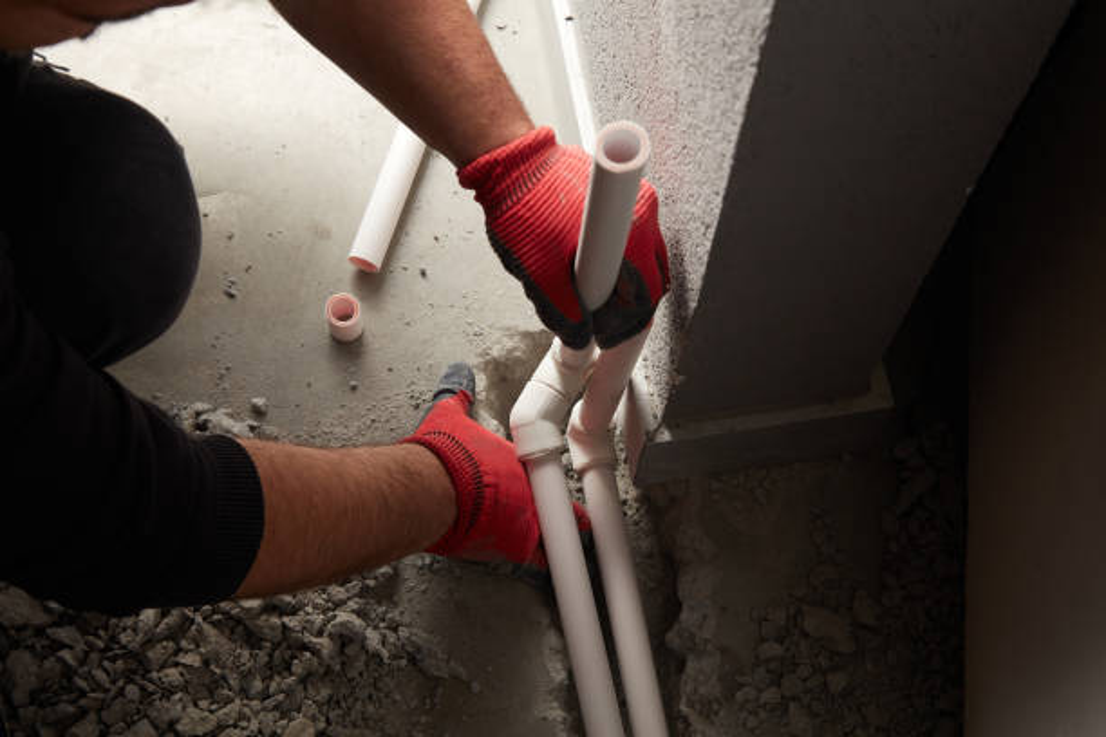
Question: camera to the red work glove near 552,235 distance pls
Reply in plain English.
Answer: It's roughly 74.0cm from the lens.

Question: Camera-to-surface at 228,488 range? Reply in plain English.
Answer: Estimated at 71.0cm.

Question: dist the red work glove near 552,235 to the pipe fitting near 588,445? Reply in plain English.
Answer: It's about 22.8cm.

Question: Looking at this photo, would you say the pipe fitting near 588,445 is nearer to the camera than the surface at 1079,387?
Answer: No

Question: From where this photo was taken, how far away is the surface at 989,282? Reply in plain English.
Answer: Looks like 83.9cm.

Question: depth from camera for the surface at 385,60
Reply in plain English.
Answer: The camera is 77.1cm from the surface at 385,60.

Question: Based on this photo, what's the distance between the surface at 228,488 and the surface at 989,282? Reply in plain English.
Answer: I'd say 52.9cm.

